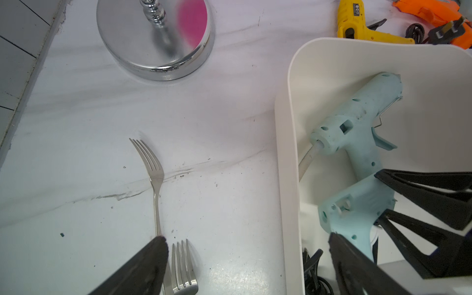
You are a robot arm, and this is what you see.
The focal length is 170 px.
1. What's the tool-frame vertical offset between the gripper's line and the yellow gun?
up: 12.6 centimeters
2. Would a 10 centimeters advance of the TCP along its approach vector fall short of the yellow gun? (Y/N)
Y
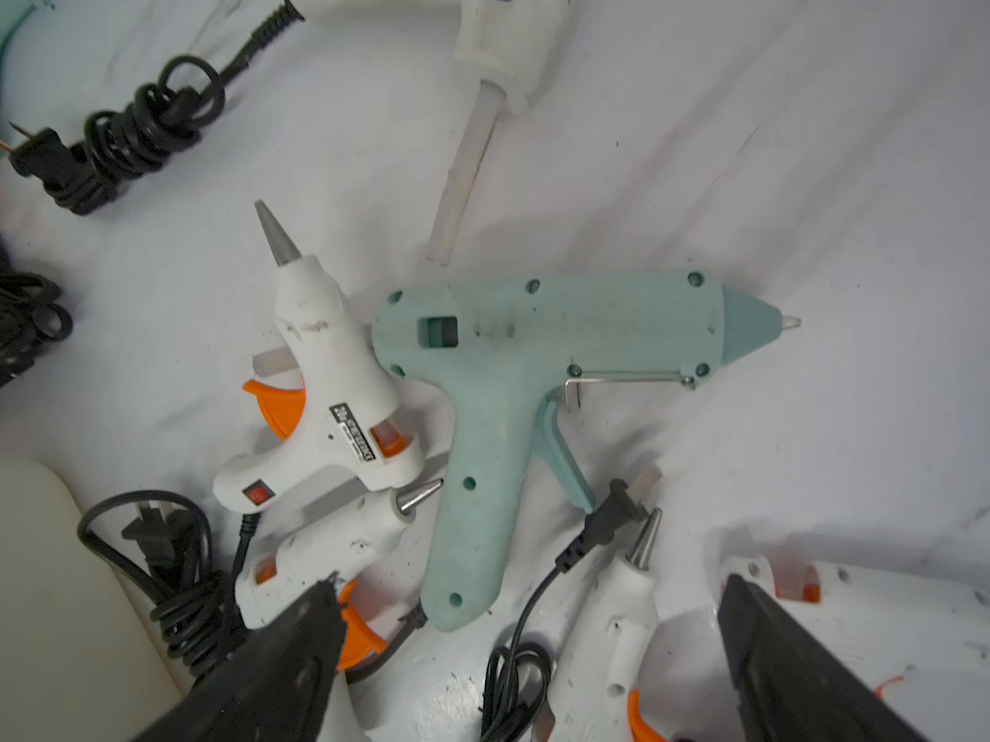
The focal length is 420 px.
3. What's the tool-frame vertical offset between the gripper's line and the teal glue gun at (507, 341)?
up: 2.0 centimeters
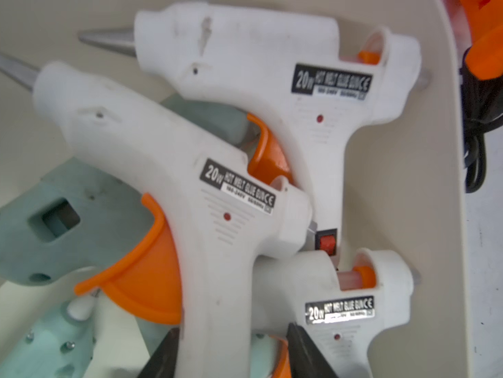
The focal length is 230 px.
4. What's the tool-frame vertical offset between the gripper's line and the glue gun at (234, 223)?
up: 5.2 centimeters
